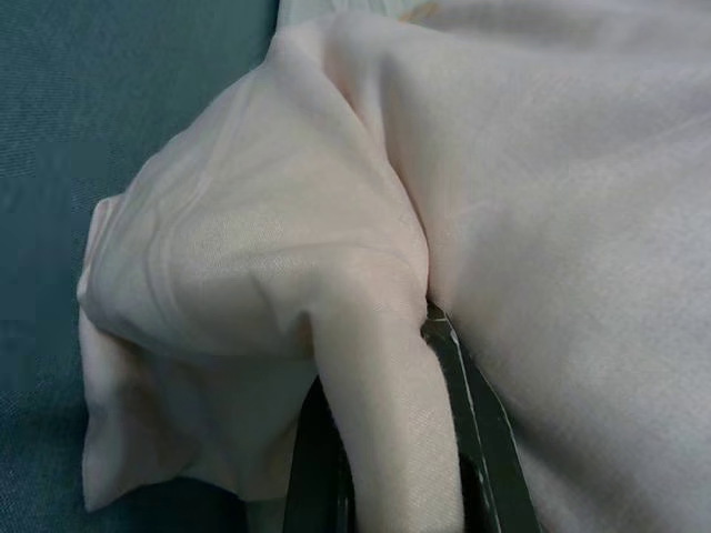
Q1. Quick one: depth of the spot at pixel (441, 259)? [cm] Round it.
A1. 9 centimeters.

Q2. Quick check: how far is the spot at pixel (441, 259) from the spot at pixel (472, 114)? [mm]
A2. 32 millimeters.

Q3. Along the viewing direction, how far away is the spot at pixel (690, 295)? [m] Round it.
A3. 0.07 meters.

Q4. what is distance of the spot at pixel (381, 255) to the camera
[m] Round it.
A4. 0.08 meters.

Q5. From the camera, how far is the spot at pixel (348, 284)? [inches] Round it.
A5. 3 inches.

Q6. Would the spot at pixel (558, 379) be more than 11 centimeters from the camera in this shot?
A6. No.

